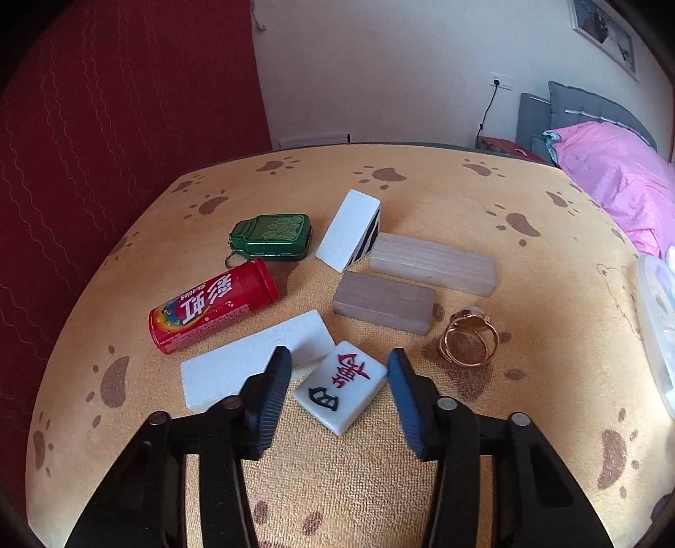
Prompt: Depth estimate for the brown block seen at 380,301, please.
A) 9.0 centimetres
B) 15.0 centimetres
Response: B) 15.0 centimetres

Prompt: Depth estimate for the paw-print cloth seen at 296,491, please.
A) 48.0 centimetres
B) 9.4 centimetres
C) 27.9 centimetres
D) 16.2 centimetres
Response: B) 9.4 centimetres

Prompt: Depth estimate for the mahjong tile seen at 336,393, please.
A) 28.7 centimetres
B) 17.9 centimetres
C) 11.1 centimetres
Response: C) 11.1 centimetres

